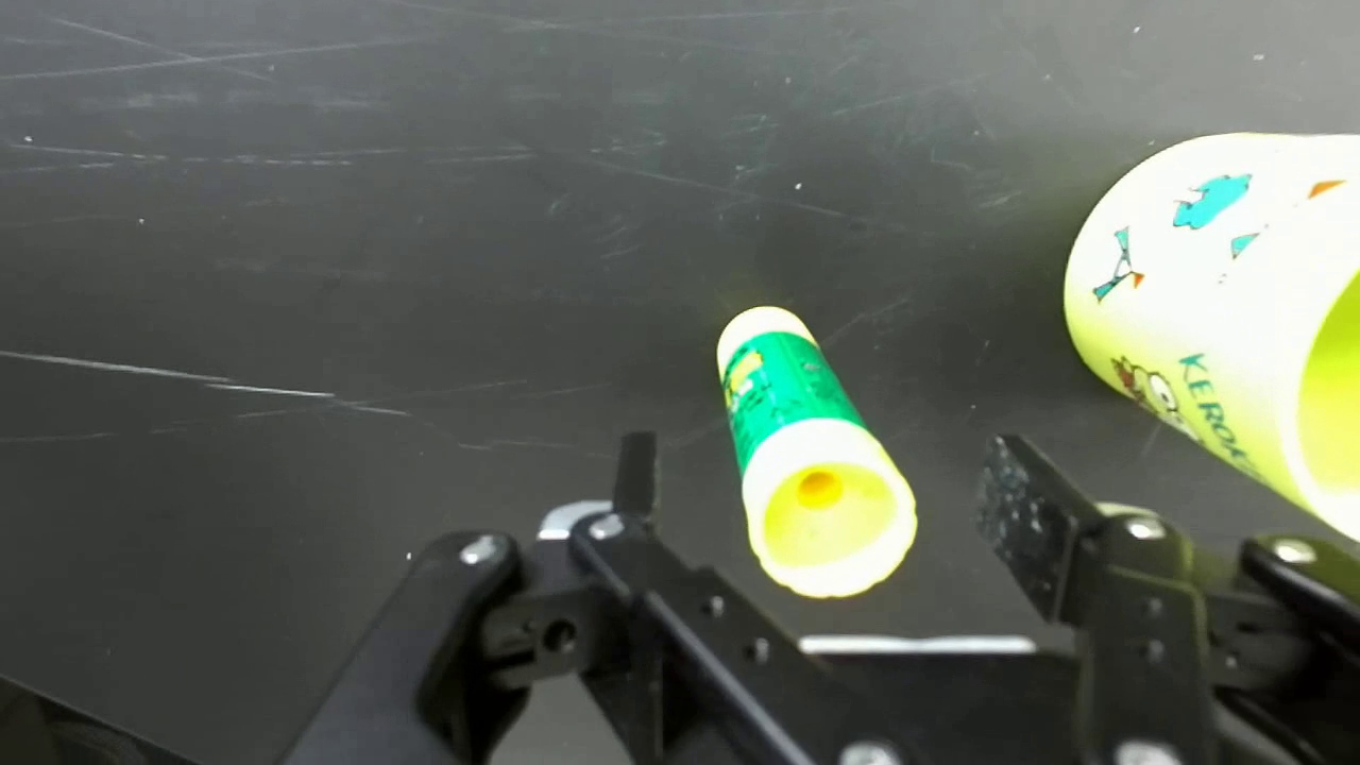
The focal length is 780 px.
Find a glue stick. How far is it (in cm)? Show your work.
Pixel: (829, 500)
Endpoints: (741, 492), (858, 416)
Apparent span = √((858 − 741)² + (492 − 416)²) = 140 px
Physical span ≈ 2.8 cm
Distance = focal length × physical span ÷ apparent span = 780 × 2.8 ÷ 140 = 15.6 cm
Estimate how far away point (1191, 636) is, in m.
0.090
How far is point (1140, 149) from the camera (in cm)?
23.2
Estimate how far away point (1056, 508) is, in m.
0.133
